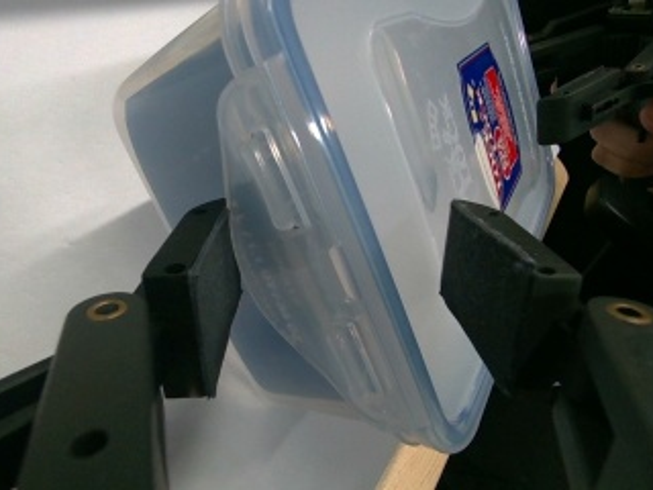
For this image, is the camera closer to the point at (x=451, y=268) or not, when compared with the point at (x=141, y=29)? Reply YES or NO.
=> YES
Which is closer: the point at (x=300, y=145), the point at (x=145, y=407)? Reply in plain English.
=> the point at (x=145, y=407)
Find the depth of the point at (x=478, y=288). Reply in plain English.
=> It's 3.7 inches away.
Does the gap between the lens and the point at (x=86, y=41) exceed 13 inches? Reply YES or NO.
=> NO
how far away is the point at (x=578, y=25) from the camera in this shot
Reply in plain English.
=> The camera is 10.3 inches from the point at (x=578, y=25).
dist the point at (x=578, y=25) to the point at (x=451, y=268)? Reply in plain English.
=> Just about 9.4 inches.
